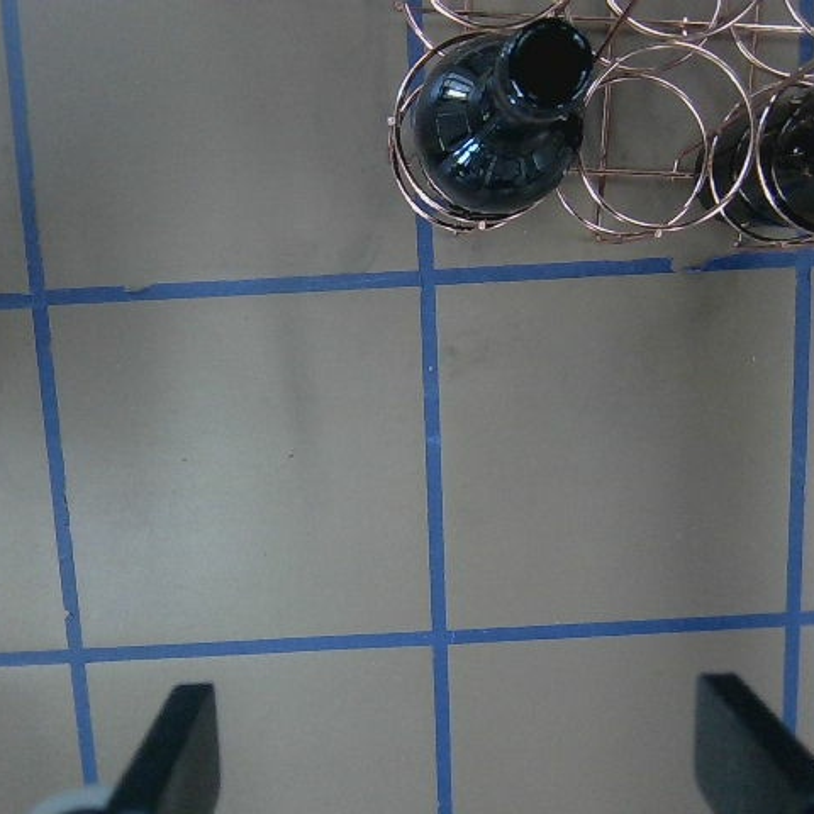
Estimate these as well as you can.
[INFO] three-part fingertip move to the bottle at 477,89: 2.0 centimeters to the right, then 16.7 centimeters up, then 15.8 centimeters forward
